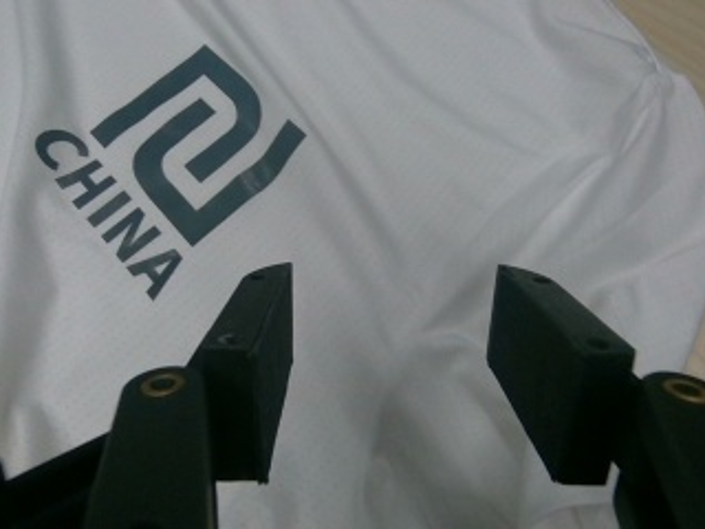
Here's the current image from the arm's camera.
**Distance of point (602, 201) from camera < 0.4 m? Format: JSON**
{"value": true}

**how far away is point (624, 173) from the camera in this shot
Report lengths in m. Format: JSON**
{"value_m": 0.180}

**Let me know the depth of point (554, 31). Report lengths in m. Format: JSON**
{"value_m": 0.198}

